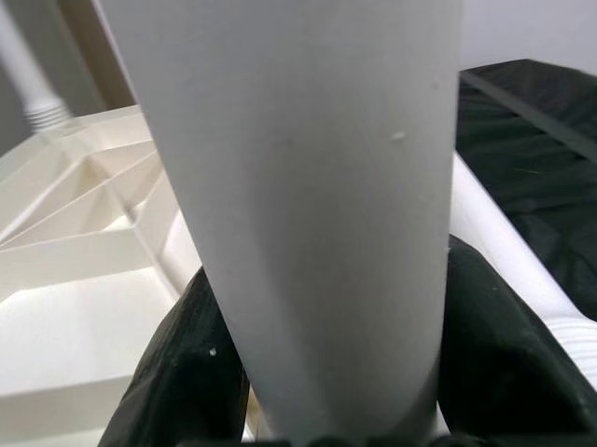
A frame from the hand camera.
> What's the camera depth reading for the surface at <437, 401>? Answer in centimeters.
6.5
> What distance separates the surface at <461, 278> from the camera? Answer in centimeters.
6.4
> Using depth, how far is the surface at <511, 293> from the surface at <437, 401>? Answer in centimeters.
2.3
